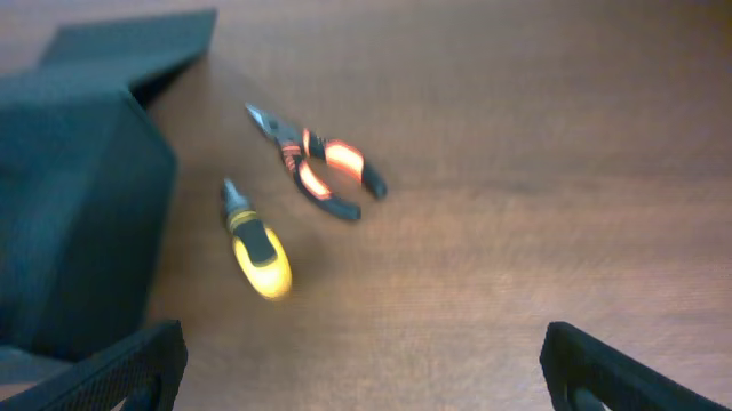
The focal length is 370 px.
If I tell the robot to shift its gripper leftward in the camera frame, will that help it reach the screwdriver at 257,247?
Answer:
Yes.
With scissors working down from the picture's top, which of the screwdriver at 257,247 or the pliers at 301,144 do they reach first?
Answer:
The pliers.
